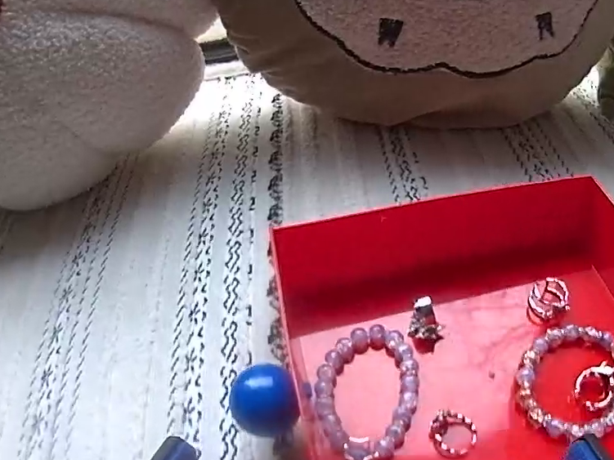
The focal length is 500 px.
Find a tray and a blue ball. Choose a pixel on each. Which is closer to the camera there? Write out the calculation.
Tray: pixel (468, 251), depth ≈ 30.2 cm
Blue ball: pixel (264, 405), depth ≈ 21.0 cm
Depths: 21.0 < 30.2
Closer to the camera: blue ball
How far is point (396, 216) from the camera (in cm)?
27.2
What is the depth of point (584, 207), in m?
0.297
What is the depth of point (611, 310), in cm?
28.6
